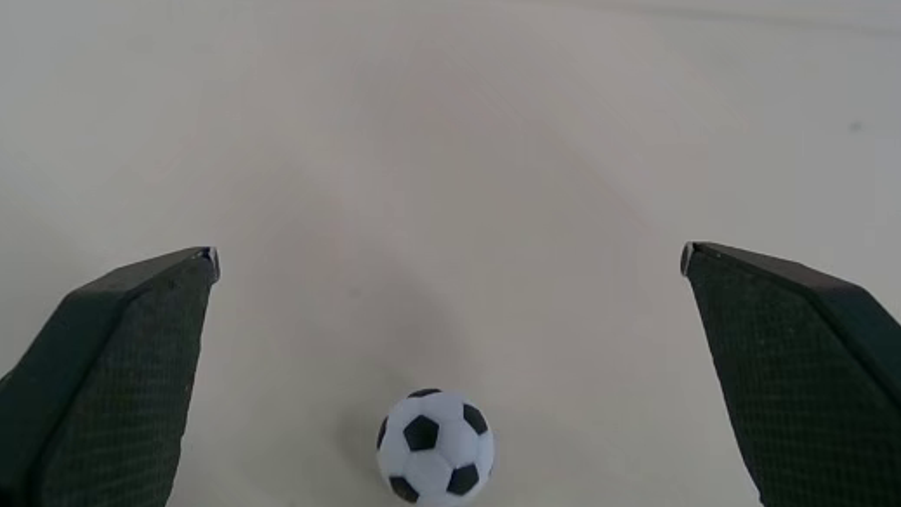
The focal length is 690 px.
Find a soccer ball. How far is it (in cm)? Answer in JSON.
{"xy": [436, 448], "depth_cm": 13.0}
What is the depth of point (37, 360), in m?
0.065
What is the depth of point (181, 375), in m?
0.088
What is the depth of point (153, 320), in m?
0.080
